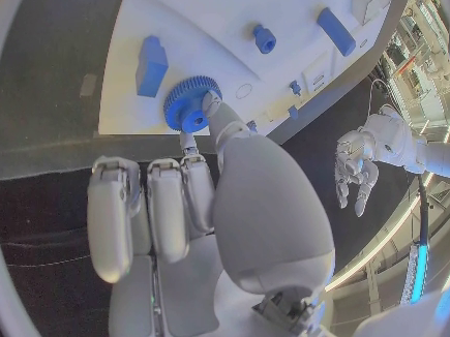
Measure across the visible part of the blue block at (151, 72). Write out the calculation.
Physical size ≈ 3.1 cm
Opposite edges: (147, 97), (157, 37)
Size in pixels = √((157 − 147)² + (97 − 37)²) = 61 px
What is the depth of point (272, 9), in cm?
7.5
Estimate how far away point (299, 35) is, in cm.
10.4
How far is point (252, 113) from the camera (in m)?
0.239
